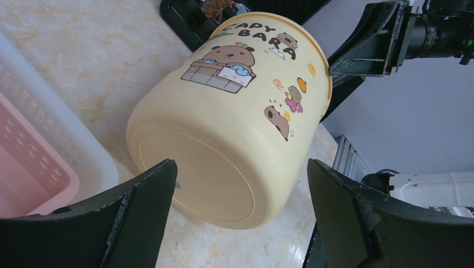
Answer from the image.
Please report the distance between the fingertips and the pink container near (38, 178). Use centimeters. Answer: Roughly 25.6 centimeters
